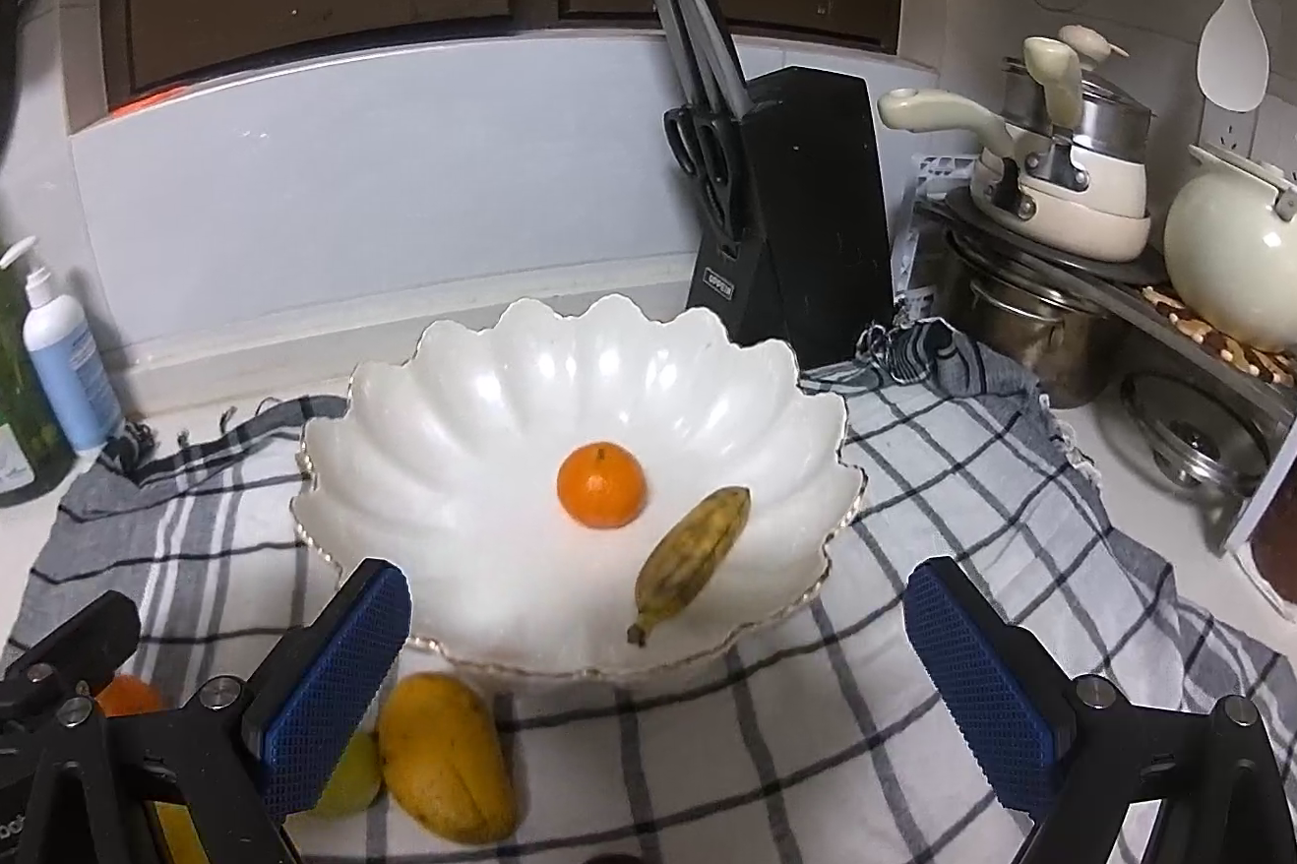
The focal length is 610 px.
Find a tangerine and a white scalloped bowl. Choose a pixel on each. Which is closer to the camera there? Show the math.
Tangerine: at (600, 484), depth ≈ 30.6 cm
White scalloped bowl: at (470, 418), depth ≈ 37.9 cm
Depths: 30.6 < 37.9
Answer: tangerine
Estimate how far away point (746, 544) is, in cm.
30.6
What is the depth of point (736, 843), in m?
0.185
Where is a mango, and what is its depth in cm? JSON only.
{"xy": [446, 755], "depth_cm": 18.4}
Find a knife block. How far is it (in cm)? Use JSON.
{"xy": [785, 231], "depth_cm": 39.9}
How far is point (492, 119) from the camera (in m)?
0.406
